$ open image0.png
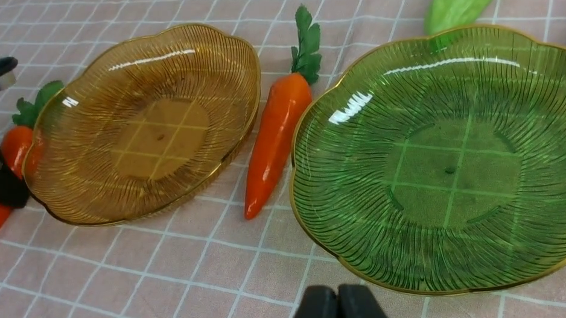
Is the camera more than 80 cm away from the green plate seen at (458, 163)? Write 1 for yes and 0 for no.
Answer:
0
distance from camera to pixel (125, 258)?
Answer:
about 49.4 cm
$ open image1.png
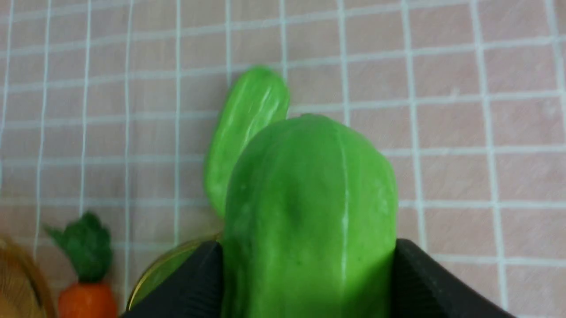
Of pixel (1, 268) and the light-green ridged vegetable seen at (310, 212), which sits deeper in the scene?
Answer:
pixel (1, 268)
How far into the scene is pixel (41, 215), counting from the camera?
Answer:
about 35.9 cm
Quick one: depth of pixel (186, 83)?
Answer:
about 33.5 cm
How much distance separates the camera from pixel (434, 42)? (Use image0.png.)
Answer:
about 47.3 cm
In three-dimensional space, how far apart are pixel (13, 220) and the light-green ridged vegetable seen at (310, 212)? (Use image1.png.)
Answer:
about 37.9 cm
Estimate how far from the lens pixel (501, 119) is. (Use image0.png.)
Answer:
about 44.4 cm
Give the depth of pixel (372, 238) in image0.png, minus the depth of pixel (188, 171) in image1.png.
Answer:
9.1 cm
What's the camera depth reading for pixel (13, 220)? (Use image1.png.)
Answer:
about 36.7 cm
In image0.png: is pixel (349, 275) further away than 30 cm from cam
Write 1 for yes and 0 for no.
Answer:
1
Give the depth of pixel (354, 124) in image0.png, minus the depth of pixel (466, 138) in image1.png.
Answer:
20.2 cm
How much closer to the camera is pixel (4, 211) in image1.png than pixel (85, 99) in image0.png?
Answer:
25.0 cm
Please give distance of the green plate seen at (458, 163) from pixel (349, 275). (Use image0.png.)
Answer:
about 12.8 cm
